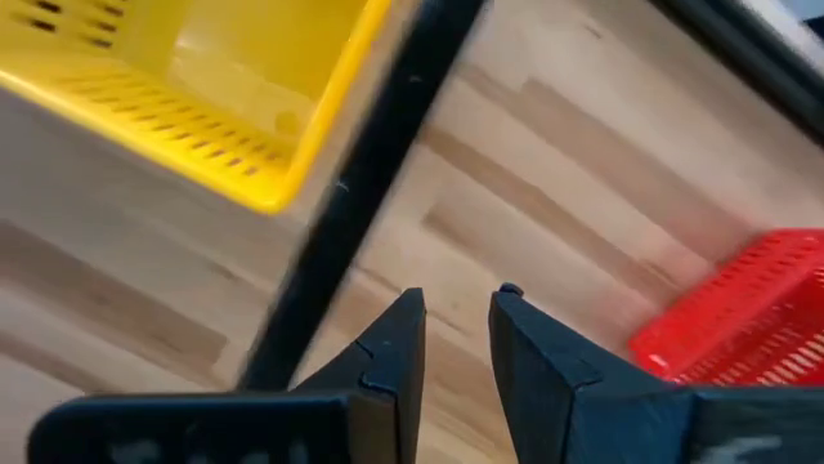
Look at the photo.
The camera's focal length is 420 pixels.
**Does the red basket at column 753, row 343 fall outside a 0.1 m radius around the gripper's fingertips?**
yep

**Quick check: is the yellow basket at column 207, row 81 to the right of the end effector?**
nope

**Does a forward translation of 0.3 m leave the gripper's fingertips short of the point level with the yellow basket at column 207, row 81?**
nope

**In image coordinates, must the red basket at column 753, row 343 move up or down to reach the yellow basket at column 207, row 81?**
up

